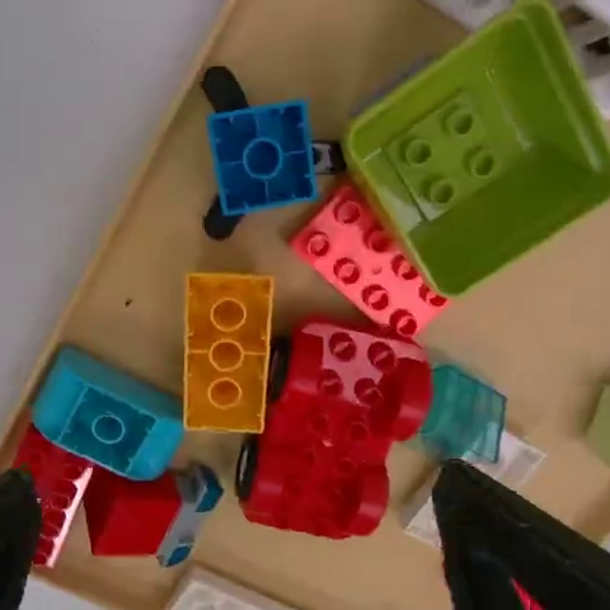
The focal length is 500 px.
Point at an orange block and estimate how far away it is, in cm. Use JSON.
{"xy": [228, 352], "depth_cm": 19.5}
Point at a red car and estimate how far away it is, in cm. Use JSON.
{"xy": [327, 433], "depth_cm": 20.3}
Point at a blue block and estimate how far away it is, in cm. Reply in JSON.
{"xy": [263, 158], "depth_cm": 16.9}
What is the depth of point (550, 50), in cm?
14.2
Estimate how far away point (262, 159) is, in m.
0.169
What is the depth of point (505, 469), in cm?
22.4
